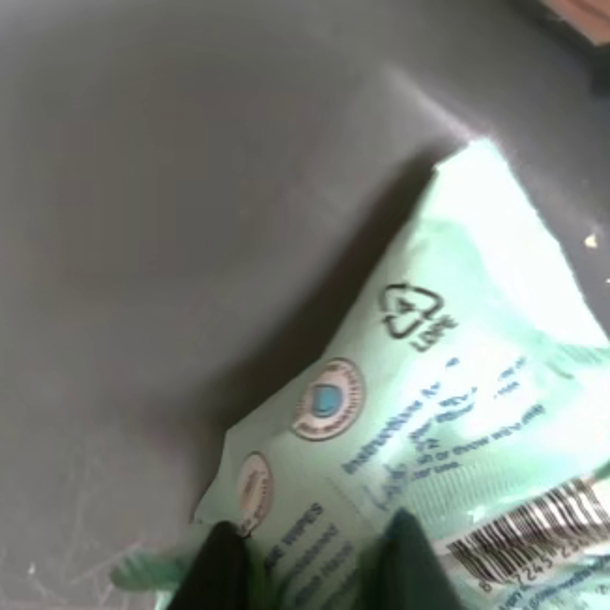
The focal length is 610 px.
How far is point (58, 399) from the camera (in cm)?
11.6
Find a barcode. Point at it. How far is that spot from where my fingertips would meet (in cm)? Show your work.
Where the fingertips would meet: at (292, 553), depth ≈ 9.5 cm
Barcode: at (509, 551), depth ≈ 9.9 cm
Ahead = object depth − fingertip depth = 9.9 − 9.5 = 0.4 cm
Right of the fingertips ≈ 3.5 cm
Down from the fingertips ≈ 0.1 cm
Straight-line distance = √(ahead² + right² + down²) = √(0.4² + 3.5² + 0.1²) = 3.5 cm
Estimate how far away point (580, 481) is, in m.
0.102
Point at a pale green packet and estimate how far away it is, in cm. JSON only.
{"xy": [464, 418], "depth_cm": 9.5}
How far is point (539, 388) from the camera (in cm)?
10.0
